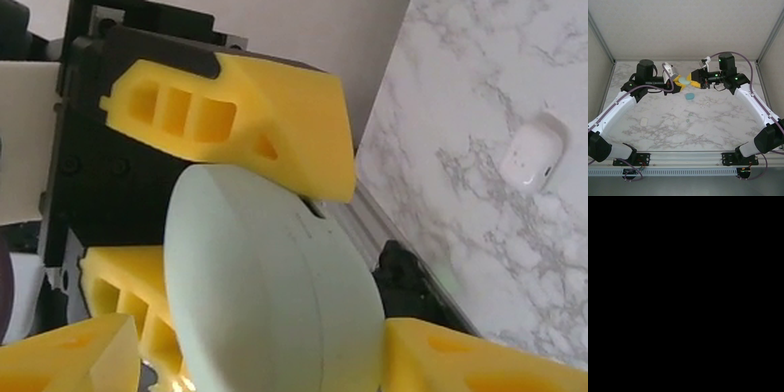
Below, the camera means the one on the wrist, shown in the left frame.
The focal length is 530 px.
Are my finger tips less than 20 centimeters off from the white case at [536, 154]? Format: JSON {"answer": false}
